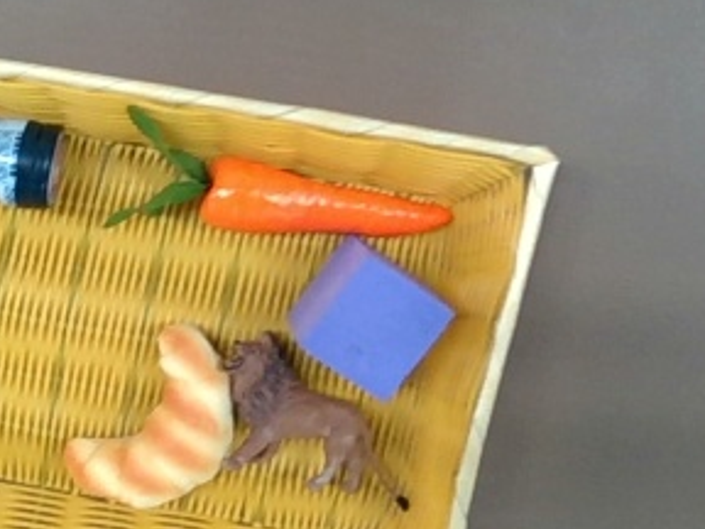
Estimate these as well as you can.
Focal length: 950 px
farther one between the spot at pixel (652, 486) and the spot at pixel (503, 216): spot at pixel (652, 486)
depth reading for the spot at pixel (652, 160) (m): 0.575
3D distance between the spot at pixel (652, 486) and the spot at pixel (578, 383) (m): 0.082
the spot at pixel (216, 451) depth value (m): 0.538
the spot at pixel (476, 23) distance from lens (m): 0.547
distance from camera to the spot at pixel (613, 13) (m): 0.556
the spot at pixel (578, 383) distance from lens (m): 0.595
